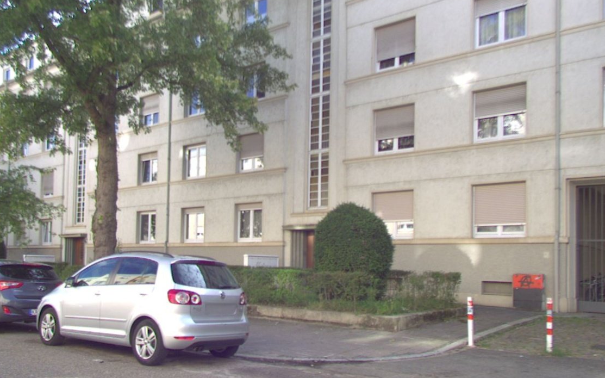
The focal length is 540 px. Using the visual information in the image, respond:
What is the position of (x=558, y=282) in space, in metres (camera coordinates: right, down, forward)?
(7.32, 2.63, 16.29)

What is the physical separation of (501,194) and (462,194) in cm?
118

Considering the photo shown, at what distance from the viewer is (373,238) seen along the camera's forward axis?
13.8 metres

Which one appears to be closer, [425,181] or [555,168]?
[555,168]

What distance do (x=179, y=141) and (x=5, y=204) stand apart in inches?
339

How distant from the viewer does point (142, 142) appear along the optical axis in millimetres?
28456

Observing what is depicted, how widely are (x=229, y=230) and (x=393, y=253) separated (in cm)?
1117

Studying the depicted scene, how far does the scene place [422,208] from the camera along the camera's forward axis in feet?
62.6

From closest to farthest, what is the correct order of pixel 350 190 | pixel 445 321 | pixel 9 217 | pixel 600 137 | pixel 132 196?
pixel 445 321
pixel 600 137
pixel 350 190
pixel 9 217
pixel 132 196

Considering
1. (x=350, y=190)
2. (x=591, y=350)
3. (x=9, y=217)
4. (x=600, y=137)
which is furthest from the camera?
(x=9, y=217)

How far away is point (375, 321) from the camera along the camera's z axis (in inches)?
455

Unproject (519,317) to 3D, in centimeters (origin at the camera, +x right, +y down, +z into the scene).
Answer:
(558, 324, 1445)

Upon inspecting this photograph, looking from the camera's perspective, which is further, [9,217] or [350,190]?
[9,217]

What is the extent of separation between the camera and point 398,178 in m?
19.7

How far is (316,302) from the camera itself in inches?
518

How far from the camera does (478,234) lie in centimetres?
1814

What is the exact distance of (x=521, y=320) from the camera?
44.9 ft

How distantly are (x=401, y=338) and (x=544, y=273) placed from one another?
301 inches

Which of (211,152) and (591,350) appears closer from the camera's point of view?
(591,350)

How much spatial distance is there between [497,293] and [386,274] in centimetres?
501

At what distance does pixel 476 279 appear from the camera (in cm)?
1770

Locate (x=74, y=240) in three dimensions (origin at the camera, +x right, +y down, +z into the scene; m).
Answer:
(-14.17, 3.02, 32.28)

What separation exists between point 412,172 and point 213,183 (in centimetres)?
968
